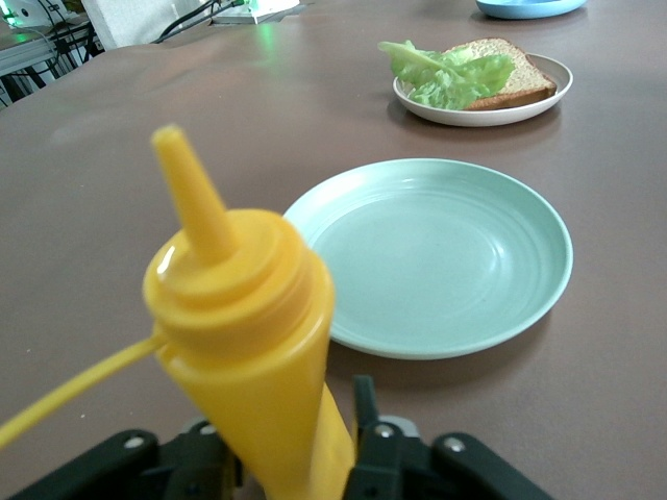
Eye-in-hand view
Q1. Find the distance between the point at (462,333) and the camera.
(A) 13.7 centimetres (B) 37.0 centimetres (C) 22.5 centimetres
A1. C

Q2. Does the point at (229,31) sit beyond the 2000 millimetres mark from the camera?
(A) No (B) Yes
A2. A

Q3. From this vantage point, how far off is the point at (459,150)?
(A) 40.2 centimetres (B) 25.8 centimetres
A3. A

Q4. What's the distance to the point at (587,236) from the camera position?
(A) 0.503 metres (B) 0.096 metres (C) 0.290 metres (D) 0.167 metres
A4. C

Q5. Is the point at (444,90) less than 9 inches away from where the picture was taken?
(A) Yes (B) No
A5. B

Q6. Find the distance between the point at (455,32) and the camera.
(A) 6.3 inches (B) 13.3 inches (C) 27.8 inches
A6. C

